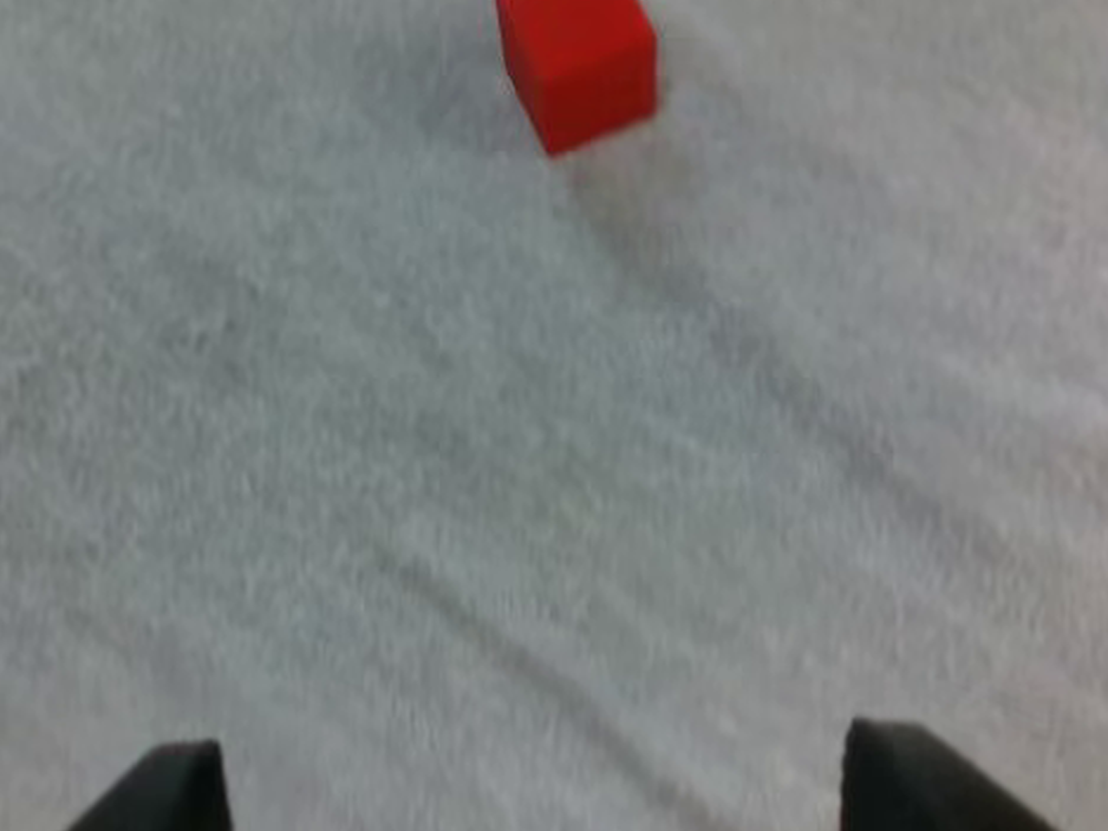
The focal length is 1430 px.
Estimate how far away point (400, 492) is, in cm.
43.1
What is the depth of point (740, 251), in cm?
45.0
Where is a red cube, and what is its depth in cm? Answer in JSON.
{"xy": [579, 46], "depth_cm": 43.4}
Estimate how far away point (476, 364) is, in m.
0.44
